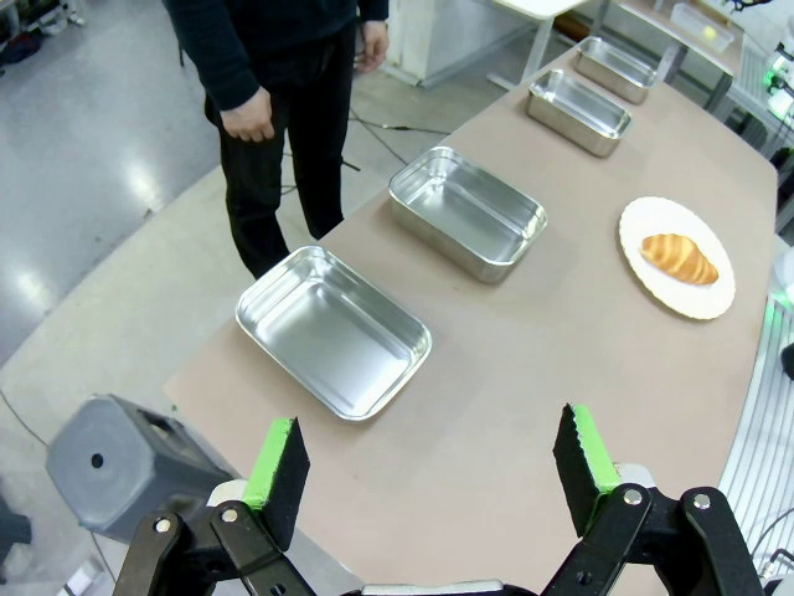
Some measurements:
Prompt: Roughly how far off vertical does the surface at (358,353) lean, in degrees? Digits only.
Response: 89

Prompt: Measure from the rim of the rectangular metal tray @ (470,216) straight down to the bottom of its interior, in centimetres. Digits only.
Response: 5.3

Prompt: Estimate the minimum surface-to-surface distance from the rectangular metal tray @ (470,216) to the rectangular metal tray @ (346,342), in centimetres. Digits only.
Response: 10.3

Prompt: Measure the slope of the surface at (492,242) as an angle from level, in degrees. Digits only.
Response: 1

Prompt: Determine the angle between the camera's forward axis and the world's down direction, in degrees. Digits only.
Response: 30

